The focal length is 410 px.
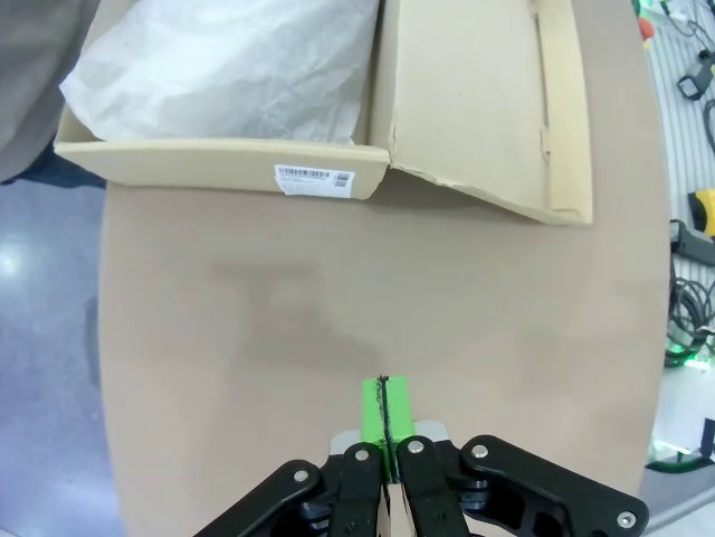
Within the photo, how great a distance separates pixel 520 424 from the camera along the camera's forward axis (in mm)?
356

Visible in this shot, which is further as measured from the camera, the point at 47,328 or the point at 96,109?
the point at 47,328

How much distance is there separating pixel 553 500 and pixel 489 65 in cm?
31.2

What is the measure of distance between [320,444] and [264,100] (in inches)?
10.98

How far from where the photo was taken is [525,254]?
35.6 centimetres

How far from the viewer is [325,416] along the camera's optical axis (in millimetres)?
334

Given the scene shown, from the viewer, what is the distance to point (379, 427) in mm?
123

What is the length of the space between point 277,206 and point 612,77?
41.0 cm

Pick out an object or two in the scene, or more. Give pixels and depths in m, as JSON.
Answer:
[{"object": "barcode label", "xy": [314, 179], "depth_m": 0.257}]

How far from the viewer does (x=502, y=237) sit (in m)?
0.353

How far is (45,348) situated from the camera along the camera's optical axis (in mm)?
1125

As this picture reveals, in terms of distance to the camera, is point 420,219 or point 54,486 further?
point 54,486

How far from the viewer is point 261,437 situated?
327mm

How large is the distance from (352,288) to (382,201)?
0.077m

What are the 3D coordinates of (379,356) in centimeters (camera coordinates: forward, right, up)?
(33.9, 1.7, -6.8)

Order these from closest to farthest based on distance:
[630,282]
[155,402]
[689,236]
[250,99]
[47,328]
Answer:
[250,99] → [155,402] → [630,282] → [689,236] → [47,328]

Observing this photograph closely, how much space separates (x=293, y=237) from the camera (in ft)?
1.085

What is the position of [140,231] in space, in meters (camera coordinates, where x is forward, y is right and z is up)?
(0.314, -0.189, 0.038)
